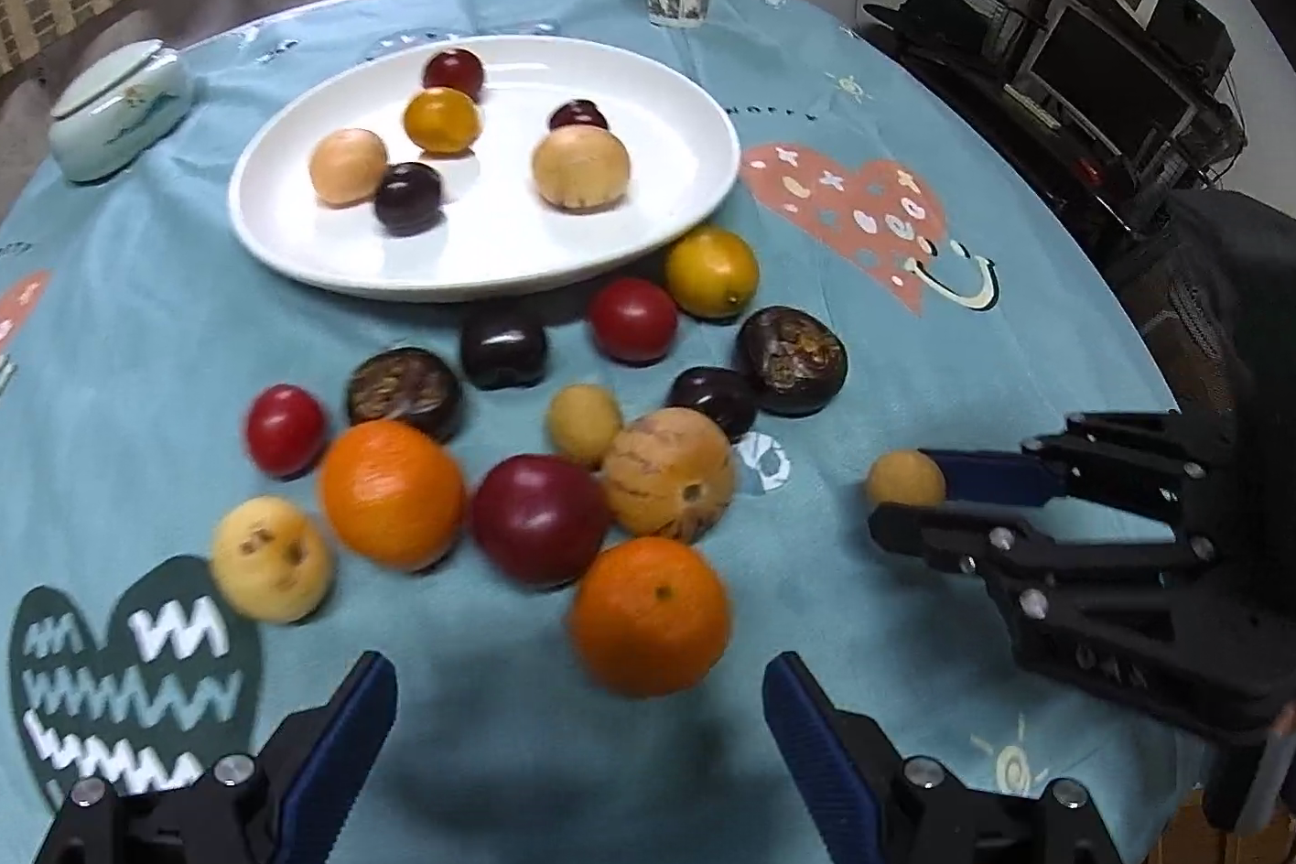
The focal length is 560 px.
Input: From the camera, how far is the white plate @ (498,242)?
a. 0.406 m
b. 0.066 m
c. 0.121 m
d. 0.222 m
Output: d.
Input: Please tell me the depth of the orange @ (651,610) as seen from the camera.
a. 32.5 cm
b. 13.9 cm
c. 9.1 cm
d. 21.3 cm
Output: b.
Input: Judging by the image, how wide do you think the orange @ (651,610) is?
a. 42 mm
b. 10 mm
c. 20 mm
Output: a.
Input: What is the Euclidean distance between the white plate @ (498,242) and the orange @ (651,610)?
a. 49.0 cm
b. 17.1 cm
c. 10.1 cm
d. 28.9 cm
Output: b.
